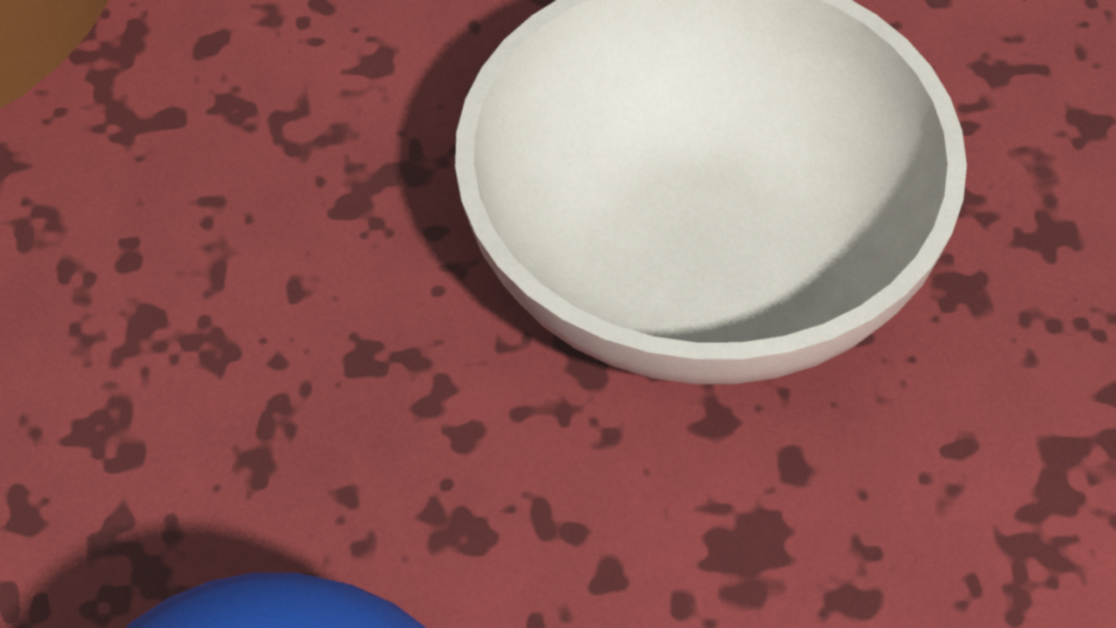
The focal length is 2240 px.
The bowl @ <710, 180> lies at roughly 39cm from the camera.
The surface at <675, 78> lies at roughly 39cm from the camera.
The surface at <440, 11> lies at roughly 42cm from the camera.
The surface at <952, 112> lies at roughly 36cm from the camera.
The surface at <40, 73> lies at roughly 41cm from the camera.
The surface at <58, 213> lies at roughly 39cm from the camera.
The camera sees the surface at <744, 119> at a depth of 39cm.
Seen from the camera, the surface at <774, 389> lies at a depth of 37cm.
